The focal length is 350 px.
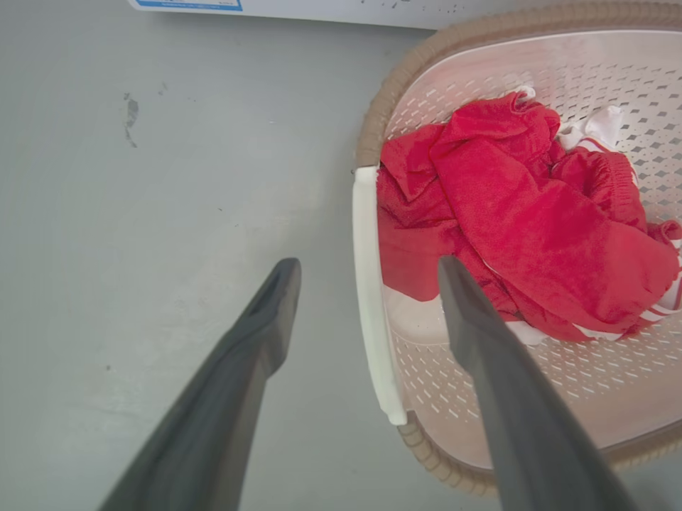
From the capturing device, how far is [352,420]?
14.37 inches

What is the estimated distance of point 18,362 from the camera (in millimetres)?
324

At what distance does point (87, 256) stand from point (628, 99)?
0.489 meters

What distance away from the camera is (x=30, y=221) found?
1.101ft

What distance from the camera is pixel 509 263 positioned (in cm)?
27.6

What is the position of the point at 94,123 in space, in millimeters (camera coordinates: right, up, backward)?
(-223, 120, -328)

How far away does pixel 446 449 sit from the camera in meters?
0.203

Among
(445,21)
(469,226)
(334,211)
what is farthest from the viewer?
(334,211)

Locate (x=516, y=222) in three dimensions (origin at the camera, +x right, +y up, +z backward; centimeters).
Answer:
(14.3, 2.7, -27.1)

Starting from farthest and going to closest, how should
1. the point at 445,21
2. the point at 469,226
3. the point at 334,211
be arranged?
the point at 334,211 → the point at 469,226 → the point at 445,21

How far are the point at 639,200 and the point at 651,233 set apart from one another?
0.037 meters

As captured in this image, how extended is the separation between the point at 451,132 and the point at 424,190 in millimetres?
53

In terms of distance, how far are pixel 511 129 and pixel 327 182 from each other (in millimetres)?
168

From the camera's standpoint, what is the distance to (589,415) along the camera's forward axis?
0.235 meters

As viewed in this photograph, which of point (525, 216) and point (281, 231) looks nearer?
point (525, 216)

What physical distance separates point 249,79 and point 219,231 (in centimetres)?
14.4

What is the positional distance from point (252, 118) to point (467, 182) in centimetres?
20.4

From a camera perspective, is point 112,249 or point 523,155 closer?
point 523,155

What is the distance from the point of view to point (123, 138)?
0.330 m

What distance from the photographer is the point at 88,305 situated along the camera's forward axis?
1.067 feet

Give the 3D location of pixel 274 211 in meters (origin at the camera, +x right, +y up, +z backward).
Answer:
(-0.063, 0.043, -0.340)

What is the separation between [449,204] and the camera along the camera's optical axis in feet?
0.972
